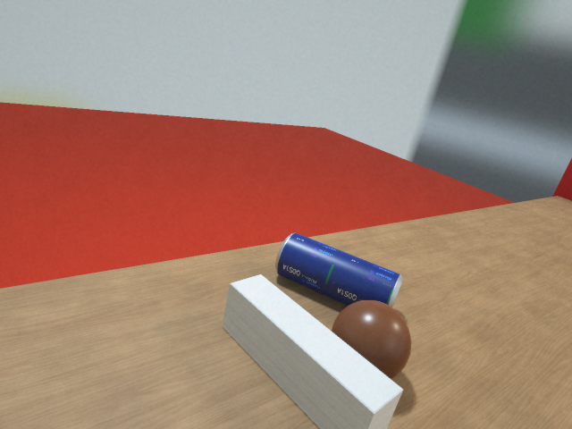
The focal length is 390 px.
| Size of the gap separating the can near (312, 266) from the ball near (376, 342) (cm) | 3.7 centimetres |
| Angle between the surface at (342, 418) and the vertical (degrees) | 0 degrees |
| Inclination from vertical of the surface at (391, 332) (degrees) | 53 degrees |
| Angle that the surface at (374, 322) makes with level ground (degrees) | 30 degrees |
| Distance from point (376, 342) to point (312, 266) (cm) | 13.5 centimetres |
